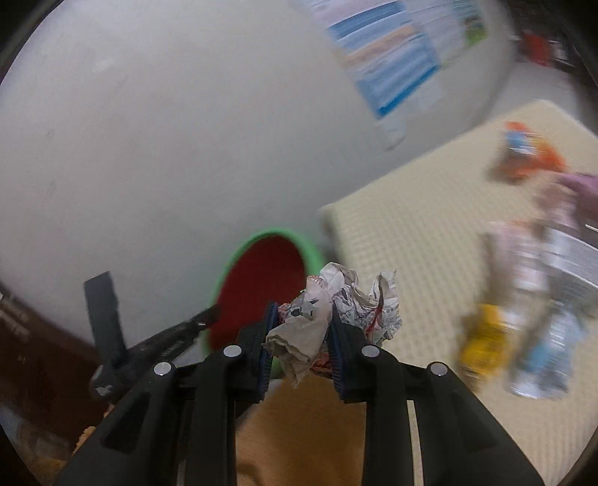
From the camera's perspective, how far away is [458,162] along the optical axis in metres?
0.247

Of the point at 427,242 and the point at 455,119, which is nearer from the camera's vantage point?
the point at 427,242

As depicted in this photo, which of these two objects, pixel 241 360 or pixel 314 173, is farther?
pixel 314 173

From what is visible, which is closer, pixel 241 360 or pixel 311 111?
pixel 241 360

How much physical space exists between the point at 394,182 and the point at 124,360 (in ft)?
1.253

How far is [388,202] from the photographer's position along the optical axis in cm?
29.4

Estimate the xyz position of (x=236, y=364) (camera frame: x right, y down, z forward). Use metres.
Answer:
(-0.022, 0.039, 0.071)

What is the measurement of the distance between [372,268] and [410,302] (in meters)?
0.064

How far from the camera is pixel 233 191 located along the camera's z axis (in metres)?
0.458

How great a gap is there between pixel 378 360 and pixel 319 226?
547 mm

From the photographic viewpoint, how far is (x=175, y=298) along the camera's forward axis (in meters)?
0.519

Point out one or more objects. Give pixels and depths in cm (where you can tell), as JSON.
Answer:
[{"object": "yellow packet", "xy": [482, 337], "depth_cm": 13.3}, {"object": "white carton", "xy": [571, 262]}, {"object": "bin", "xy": [239, 257], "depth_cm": 41.6}]

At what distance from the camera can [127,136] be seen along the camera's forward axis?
298 millimetres

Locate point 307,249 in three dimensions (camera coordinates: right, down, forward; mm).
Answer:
(12, -4, 300)

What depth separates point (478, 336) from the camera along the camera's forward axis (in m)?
0.138

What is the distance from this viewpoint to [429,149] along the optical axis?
64.0 cm

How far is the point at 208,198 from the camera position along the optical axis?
0.441m

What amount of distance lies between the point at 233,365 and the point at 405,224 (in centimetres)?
25.7
